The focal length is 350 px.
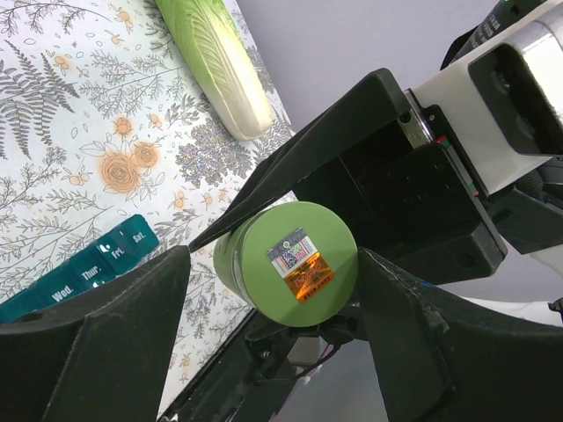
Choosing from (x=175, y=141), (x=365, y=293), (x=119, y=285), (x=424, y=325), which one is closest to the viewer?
(x=424, y=325)

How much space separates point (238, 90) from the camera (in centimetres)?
45.6

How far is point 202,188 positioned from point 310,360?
0.998ft

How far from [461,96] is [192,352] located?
1.192ft

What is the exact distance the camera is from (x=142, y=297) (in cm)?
10.0

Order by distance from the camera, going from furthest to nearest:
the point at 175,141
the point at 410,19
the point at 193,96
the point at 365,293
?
the point at 410,19 > the point at 193,96 > the point at 175,141 > the point at 365,293

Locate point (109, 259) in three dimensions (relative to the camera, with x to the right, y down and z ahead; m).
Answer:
(-0.151, 0.042, 0.313)

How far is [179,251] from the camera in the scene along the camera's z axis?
0.458 feet

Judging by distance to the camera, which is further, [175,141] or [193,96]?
[193,96]

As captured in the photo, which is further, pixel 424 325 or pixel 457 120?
pixel 457 120

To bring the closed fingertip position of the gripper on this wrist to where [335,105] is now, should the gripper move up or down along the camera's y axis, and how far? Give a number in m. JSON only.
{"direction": "up", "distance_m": 0.065}

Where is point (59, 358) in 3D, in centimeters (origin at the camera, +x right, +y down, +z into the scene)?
(-3.9, 2.6, 6.2)

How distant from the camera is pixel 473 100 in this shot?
136mm

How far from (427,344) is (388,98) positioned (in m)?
0.10

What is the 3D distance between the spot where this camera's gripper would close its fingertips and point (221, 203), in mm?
331

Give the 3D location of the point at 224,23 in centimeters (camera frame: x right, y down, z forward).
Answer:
(-6.4, -24.4, 43.7)

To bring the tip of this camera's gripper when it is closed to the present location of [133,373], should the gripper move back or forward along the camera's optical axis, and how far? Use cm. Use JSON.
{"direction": "back", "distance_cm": 5.5}

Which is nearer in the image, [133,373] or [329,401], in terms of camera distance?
[133,373]

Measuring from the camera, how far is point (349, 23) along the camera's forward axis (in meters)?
0.57

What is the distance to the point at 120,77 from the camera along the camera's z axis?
1.284 feet

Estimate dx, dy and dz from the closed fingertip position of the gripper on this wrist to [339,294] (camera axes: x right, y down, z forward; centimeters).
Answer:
(2.7, 1.4, -1.1)

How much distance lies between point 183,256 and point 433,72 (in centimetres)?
55.2

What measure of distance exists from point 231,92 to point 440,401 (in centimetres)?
44.5

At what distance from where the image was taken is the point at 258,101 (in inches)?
18.55

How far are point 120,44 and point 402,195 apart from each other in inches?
15.27

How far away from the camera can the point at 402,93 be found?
14.1 centimetres

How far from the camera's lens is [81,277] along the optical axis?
0.29m
